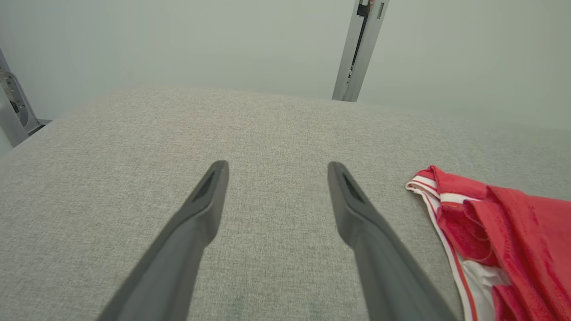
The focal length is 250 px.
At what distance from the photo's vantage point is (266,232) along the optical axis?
199mm

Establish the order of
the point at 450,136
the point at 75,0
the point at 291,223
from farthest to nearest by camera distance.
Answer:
the point at 75,0 > the point at 450,136 > the point at 291,223

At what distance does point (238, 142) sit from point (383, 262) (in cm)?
23.8

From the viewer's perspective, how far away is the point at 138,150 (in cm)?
26.0

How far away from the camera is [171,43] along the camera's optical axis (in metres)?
0.646

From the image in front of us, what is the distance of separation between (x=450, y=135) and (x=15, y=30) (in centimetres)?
107.6

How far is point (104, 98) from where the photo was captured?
1.192 feet

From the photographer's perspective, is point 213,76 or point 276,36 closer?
point 276,36

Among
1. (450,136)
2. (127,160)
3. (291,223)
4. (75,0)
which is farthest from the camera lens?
(75,0)

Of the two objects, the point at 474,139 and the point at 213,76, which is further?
the point at 213,76

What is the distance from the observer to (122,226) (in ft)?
0.617

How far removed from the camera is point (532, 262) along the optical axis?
159 mm

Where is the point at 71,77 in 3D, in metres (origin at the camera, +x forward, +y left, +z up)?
(0.695, 0.649, 0.253)

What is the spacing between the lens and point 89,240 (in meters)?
0.176

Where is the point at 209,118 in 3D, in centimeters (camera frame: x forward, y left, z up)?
(32.5, 10.1, 5.6)

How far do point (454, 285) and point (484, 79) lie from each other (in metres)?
0.762

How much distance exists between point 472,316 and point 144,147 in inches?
12.51

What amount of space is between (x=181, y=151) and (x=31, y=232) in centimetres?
13.9

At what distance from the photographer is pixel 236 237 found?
0.631ft

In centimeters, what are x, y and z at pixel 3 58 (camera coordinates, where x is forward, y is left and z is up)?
(65.1, 85.1, 30.8)

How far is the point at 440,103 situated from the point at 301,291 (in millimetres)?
791

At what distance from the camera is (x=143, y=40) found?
638mm

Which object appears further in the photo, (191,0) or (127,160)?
(191,0)
